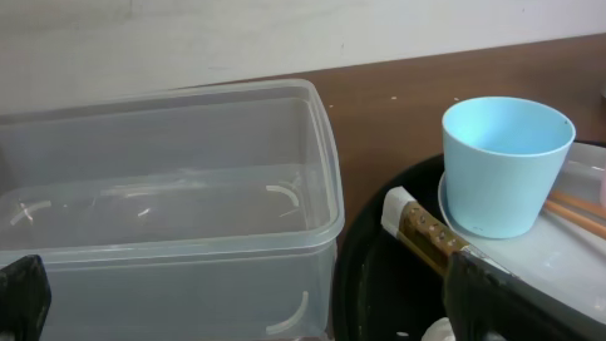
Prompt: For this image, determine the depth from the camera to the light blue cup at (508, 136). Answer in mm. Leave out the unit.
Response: 302

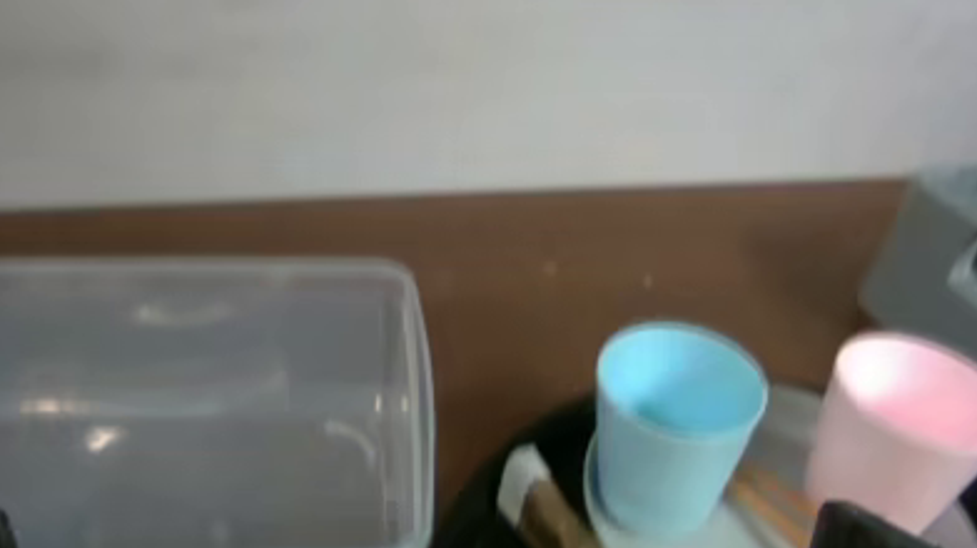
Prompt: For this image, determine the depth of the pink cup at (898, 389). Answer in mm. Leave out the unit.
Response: 404

